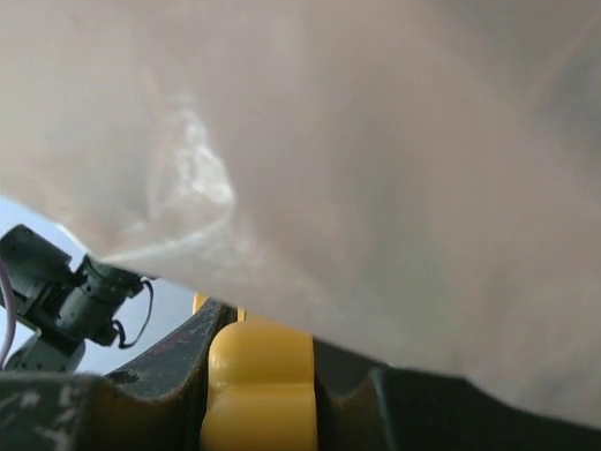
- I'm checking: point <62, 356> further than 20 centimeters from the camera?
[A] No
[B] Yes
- B
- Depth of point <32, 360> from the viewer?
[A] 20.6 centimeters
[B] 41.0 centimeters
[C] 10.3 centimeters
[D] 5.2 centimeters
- B
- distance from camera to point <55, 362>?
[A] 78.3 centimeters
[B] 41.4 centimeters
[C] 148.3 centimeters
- B
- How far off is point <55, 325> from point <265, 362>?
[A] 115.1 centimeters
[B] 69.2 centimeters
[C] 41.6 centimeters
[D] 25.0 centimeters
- C
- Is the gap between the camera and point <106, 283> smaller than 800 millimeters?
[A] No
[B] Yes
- B
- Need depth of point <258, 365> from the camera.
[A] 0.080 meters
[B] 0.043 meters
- A
